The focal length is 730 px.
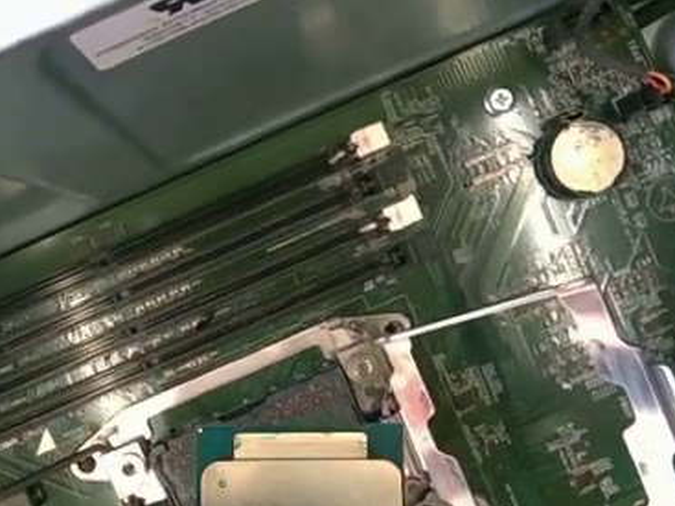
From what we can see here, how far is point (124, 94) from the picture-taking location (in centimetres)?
11.5

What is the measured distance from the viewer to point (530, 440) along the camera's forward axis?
21.0 centimetres

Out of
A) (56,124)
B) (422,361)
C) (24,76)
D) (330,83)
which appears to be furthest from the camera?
(422,361)

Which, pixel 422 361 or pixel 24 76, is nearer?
pixel 24 76

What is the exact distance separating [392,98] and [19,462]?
0.481 ft

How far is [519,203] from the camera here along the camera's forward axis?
21.0 cm

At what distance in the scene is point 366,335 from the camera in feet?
0.665

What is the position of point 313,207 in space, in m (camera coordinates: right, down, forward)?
(-0.007, -0.012, 0.200)

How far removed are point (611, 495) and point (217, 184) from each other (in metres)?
0.141

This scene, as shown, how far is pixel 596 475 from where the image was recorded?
0.695 ft

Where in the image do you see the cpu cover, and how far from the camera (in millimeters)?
(537, 411), 210 millimeters

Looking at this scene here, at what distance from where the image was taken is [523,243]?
0.210 metres

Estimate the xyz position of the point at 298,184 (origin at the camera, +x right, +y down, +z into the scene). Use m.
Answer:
(-0.011, -0.018, 0.200)

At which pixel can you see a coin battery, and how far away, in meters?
(582, 153), 0.205 meters

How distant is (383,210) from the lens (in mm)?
189

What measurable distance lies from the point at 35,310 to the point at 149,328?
33 millimetres

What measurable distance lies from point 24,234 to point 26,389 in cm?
4.3

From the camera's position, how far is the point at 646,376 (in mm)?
161

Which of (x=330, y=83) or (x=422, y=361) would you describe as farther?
(x=422, y=361)
